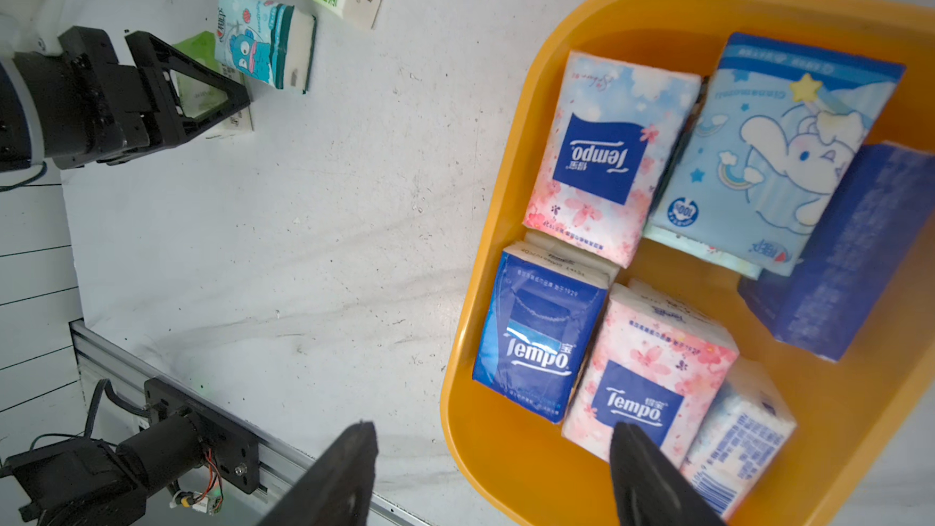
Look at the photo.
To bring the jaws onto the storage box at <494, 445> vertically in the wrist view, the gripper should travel 11.0 cm down.
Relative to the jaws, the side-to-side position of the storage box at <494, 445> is 0.1 cm left.
